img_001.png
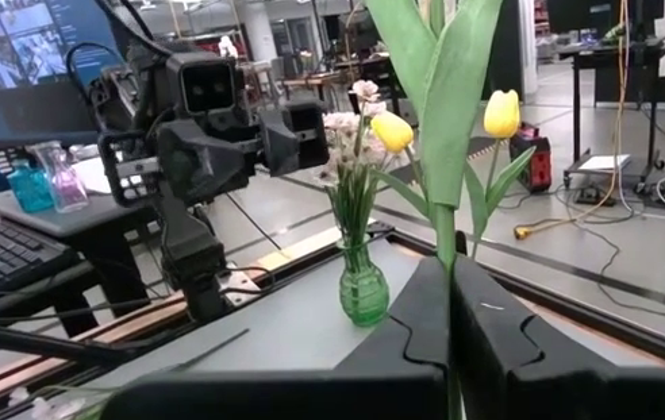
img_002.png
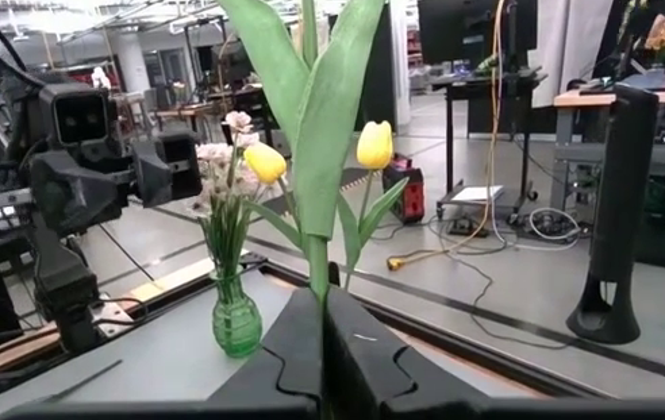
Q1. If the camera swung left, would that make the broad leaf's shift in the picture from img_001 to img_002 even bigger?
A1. no

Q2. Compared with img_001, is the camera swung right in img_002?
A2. yes

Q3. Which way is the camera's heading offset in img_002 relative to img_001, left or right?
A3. right

